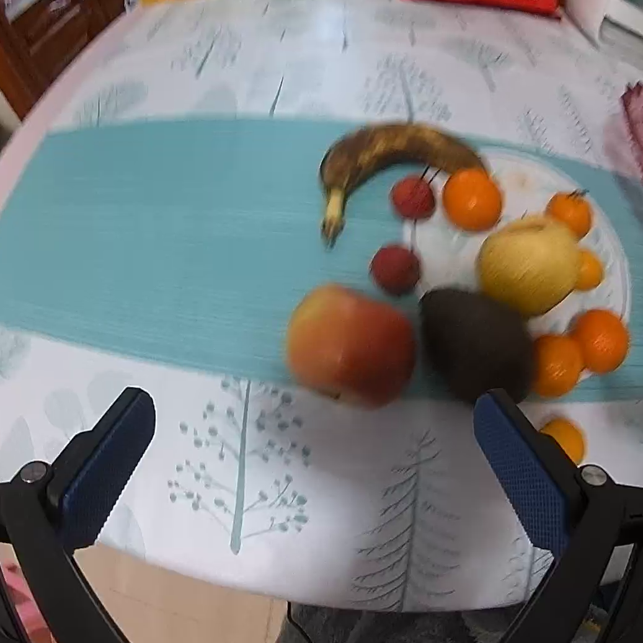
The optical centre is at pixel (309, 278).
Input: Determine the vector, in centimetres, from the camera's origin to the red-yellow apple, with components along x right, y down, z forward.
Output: (1.8, 2.8, 16.7)
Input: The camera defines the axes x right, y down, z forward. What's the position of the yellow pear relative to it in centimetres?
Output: (11.8, -1.0, 18.3)
